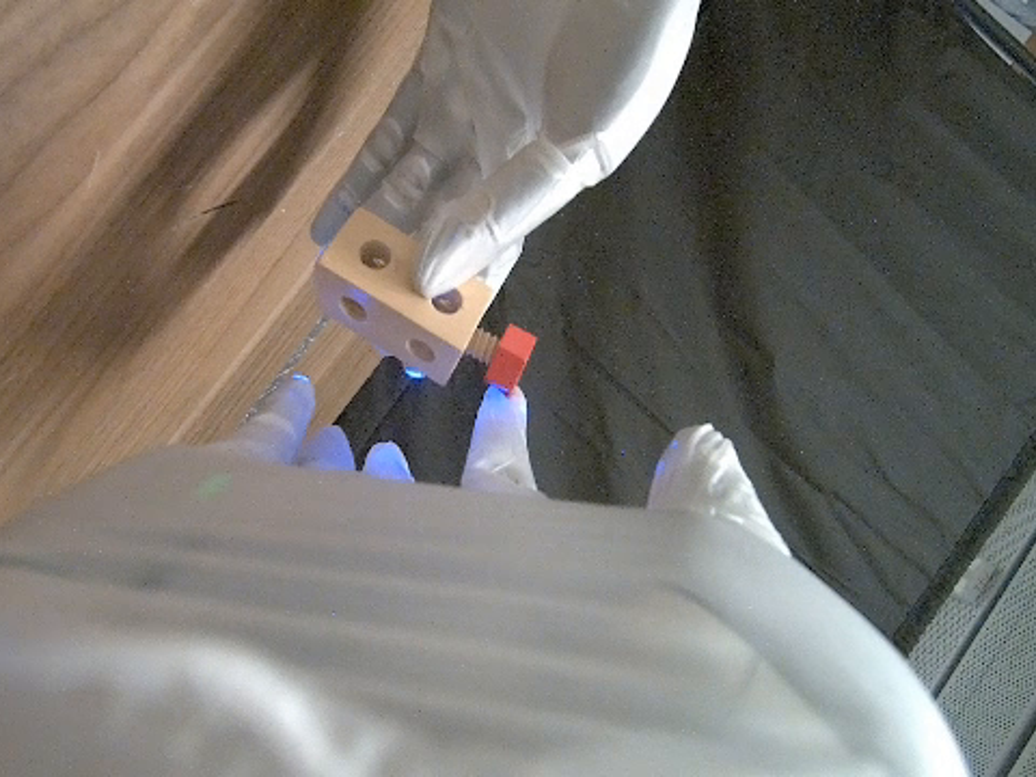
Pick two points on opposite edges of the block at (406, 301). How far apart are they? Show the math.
Physical size ~ 6.3 cm
Endpoints: (325, 251), (470, 341)
Size in the image = sqrt((470 - 325)**2 + (341 - 251)**2) = 171 px
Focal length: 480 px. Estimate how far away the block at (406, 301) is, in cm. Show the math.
Depth = focal length * physical size / size in the image = 480 * 6.3 / 171 = 17.7 cm
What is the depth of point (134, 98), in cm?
17.4
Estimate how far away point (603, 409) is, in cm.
70.5
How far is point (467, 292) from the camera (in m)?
0.20
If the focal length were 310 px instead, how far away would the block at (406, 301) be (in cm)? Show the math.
Depth = focal length * physical size / size in the image = 310 * 6.3 / 171 = 11.4 cm
